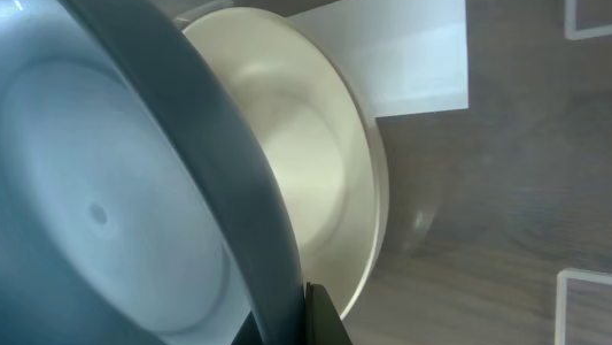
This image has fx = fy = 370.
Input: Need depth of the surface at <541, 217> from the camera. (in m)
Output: 0.18
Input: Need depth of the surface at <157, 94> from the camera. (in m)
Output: 0.06
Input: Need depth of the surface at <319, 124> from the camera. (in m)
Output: 0.24
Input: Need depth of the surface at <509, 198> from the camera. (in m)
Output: 0.19
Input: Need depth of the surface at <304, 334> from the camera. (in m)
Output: 0.07
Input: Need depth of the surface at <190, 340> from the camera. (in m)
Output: 0.15
